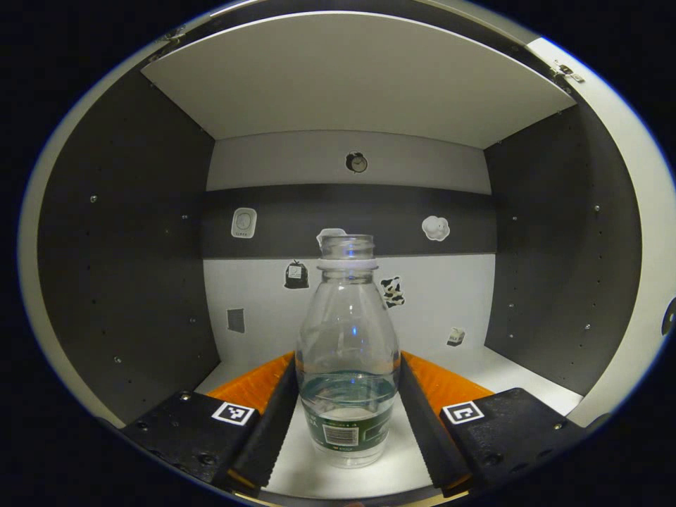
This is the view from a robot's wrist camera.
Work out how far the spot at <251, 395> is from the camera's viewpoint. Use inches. Depth: 3.3 inches.
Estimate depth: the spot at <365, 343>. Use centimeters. Looks like 10.4 centimeters.
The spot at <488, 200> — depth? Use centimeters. The spot at <488, 200> sits about 32.4 centimeters away.
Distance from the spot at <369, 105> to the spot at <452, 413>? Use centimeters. Roughly 34.9 centimeters in a straight line.
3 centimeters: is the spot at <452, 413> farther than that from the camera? yes
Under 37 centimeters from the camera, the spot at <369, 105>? yes
